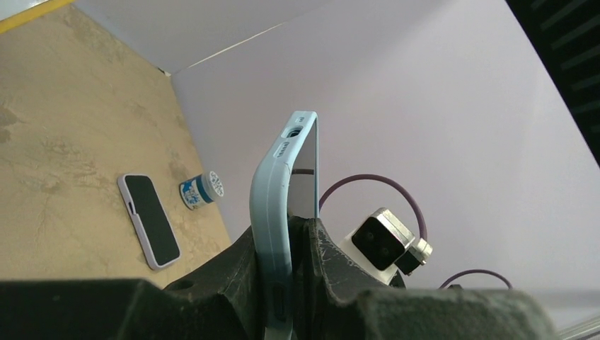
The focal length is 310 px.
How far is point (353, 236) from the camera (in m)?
0.281
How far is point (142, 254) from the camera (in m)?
0.435
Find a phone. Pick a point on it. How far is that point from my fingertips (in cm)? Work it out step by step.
Where the fingertips would meet: pixel (288, 224), depth: about 14.8 cm
Phone: pixel (153, 227), depth: about 46.4 cm
Forward = object depth - fingertip depth = 46.4 - 14.8 = 31.6 cm
Right of the fingertips: about -22.4 cm
Down from the fingertips: about 5.8 cm
Total distance = sqrt(forward^2 + right^2 + down^2) = sqrt(31.6^2 + (-22.4)^2 + 5.8^2) = 39.2 cm
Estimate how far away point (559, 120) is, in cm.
75.5
